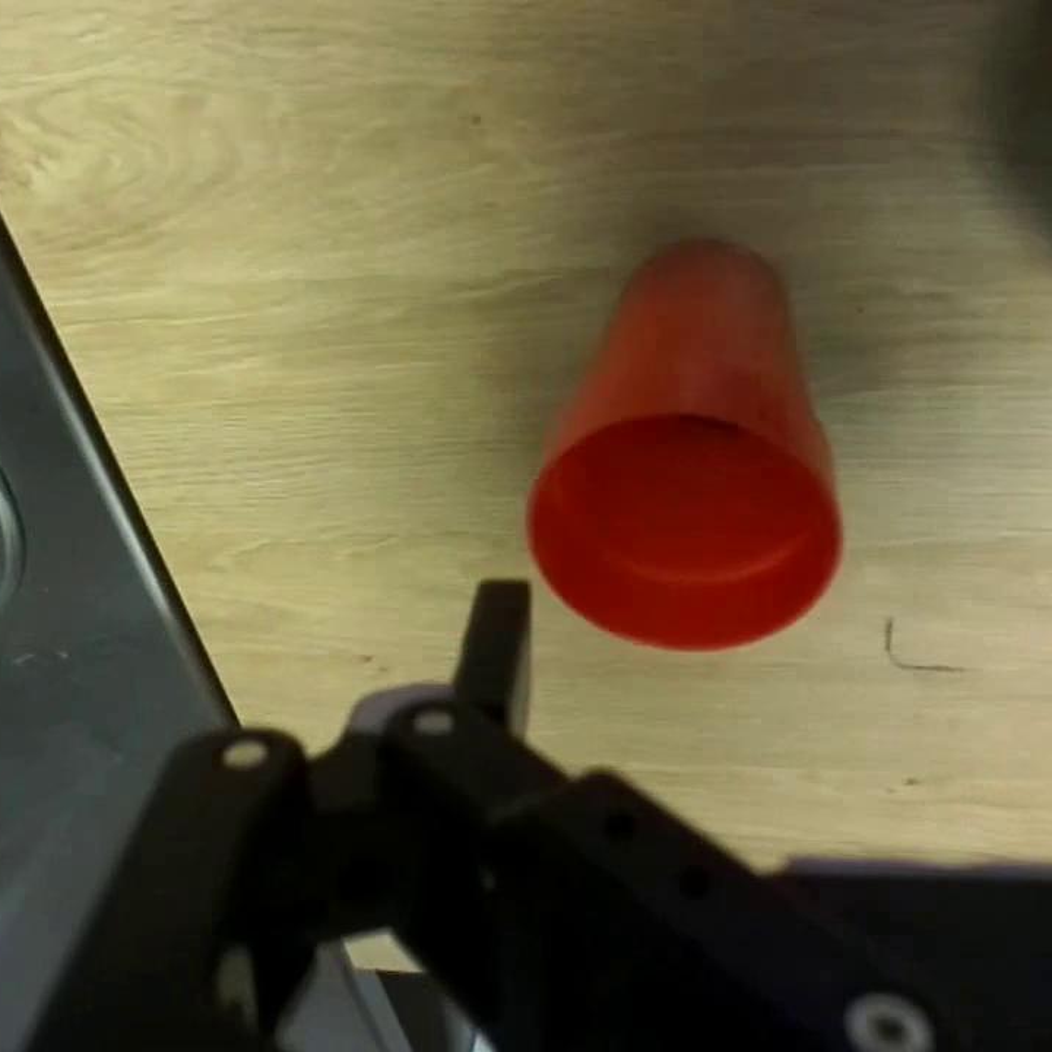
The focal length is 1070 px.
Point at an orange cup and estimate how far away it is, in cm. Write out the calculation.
Location: (680, 506)
Edges: (540, 472), (819, 425)
Apparent span = sqrt((819 - 540)**2 + (472 - 425)**2) = 283 px
True span ~ 6.8 cm
Depth = focal length * true span / apparent span = 1070 * 6.8 / 283 = 25.7 cm
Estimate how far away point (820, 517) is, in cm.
25.9
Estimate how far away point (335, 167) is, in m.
0.319
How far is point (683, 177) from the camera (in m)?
0.306
